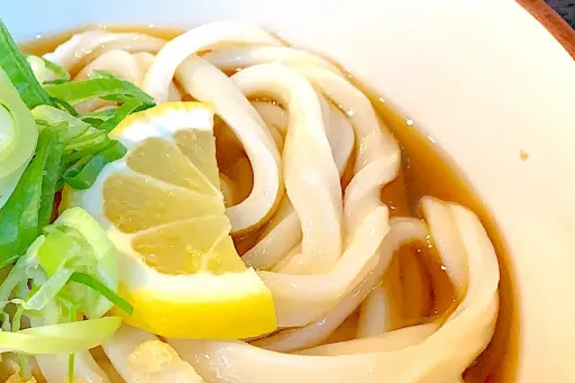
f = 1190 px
Query: What distance is the lemon slice from the camera at in cm?
Result: 19.2 cm.
